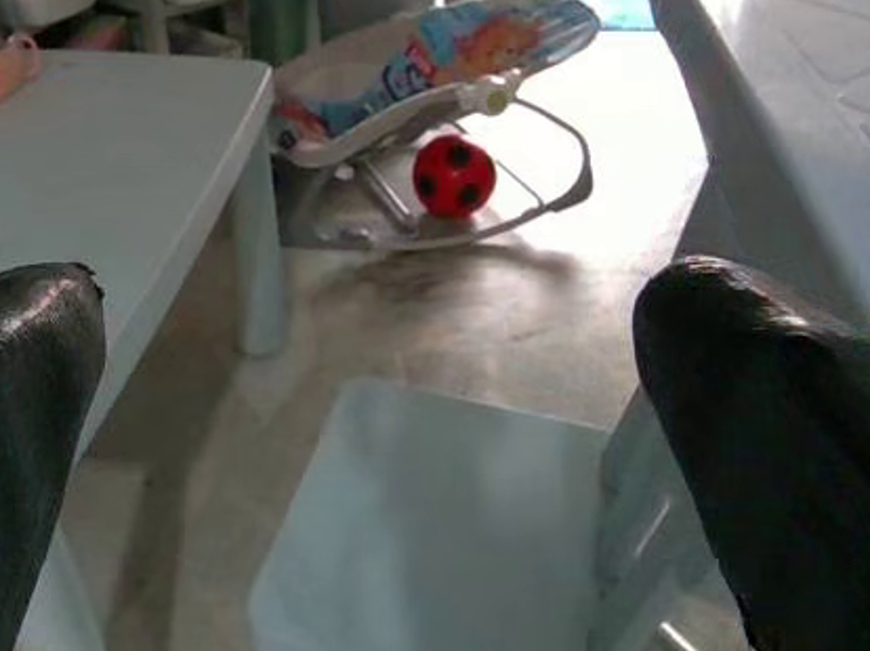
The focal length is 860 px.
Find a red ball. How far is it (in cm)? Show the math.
Pixel: (454, 179)
Edge pixels: (454, 133), (454, 219)
Size in pixels = 219 − 133 = 86 px
Real size ≈ 14.6 cm
Distance = focal length × real size / size in pixels = 860 × 14.6 / 86 = 146.0 cm
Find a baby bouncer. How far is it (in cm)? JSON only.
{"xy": [431, 99], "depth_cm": 134.3}
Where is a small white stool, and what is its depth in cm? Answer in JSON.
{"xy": [454, 563], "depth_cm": 64.2}
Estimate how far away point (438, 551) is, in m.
0.650
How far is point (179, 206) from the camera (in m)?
0.779
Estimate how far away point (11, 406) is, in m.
0.075
